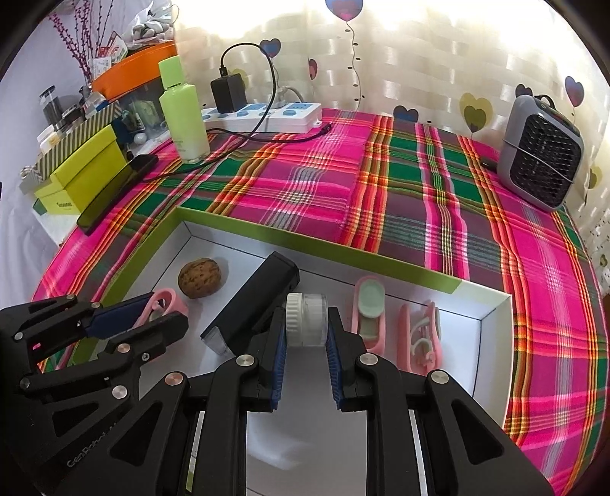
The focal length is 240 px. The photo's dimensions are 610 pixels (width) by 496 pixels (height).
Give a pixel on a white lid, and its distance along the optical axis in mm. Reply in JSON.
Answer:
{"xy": [307, 319], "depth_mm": 110}

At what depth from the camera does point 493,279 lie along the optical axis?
13.9 centimetres

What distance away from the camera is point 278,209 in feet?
0.655

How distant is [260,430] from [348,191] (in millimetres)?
199

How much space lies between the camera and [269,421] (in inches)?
4.08

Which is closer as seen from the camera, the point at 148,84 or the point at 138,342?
the point at 138,342

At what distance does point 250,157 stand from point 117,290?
8.20 inches

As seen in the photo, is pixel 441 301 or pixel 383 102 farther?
pixel 383 102

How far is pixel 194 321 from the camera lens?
14.2 centimetres

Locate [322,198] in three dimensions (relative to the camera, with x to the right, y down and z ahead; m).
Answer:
(0.017, -0.051, 0.204)

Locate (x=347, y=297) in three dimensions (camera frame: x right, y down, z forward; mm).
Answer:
(27, 26, 143)

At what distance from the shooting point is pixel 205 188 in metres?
0.232

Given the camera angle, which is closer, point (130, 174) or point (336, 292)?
point (336, 292)

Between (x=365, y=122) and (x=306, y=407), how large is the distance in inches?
14.50

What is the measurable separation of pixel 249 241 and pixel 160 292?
0.228 feet

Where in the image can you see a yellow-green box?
(82, 174)

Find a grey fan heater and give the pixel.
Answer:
(541, 152)

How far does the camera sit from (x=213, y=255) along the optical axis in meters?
0.174

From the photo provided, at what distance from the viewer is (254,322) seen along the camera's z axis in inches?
4.59

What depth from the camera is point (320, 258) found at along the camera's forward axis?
0.139m

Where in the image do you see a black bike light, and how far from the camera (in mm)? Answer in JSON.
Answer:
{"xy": [259, 301], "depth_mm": 120}
